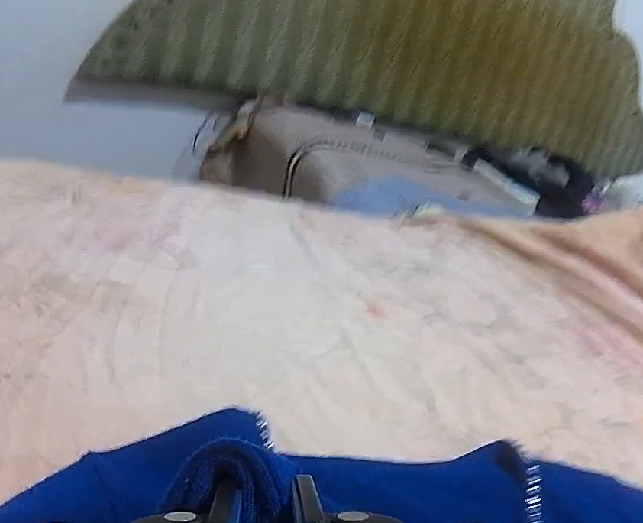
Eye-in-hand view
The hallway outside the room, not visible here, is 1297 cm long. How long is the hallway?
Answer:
1297 cm
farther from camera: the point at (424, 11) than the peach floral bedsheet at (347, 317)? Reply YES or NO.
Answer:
YES
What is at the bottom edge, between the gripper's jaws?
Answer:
It is a bunched-up piece of blue fabric with light stitching along its edges.
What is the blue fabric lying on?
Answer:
A pale peach sheet
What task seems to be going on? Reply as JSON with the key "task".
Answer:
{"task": "handling a blue cloth item on a bed"}
